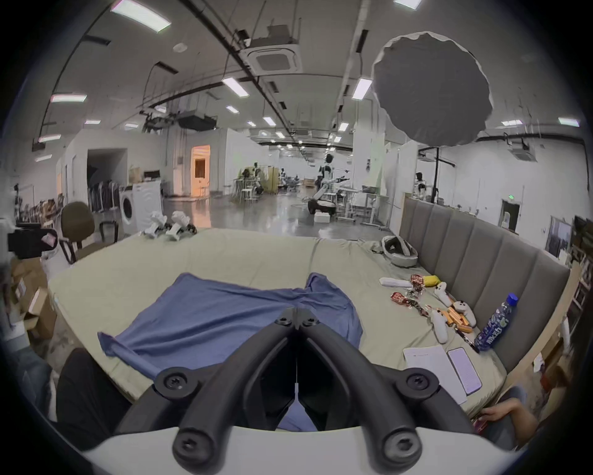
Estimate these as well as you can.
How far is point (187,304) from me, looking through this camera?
0.46 meters

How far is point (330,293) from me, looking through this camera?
0.58 meters

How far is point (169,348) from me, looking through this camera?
0.30 meters

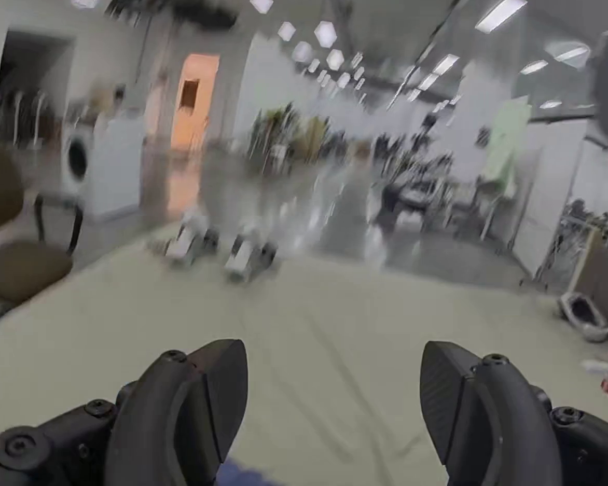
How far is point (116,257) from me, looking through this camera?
0.93 meters

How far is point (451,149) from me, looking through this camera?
5.39 meters

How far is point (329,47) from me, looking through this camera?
5.46 meters

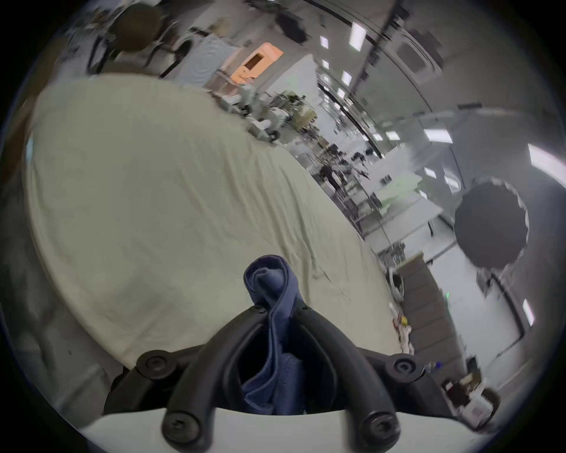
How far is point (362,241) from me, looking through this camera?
1.14 meters

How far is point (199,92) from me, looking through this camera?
0.61 meters

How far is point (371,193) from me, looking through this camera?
3.72 meters

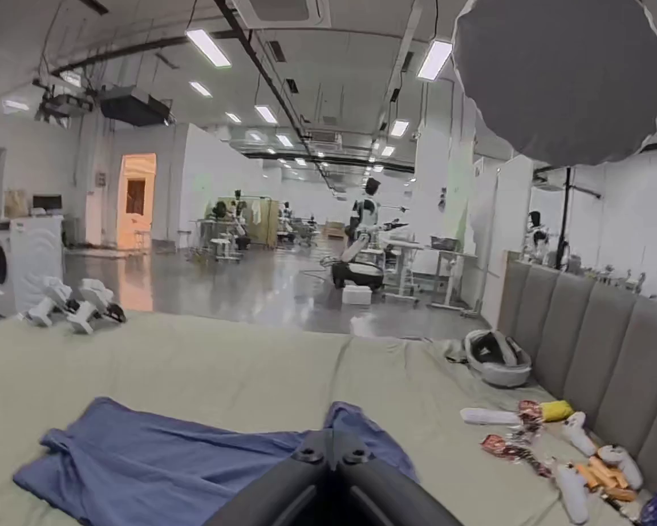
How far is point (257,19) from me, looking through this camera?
3.10 meters

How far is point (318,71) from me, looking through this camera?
7.01 meters

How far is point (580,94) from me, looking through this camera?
0.82 meters

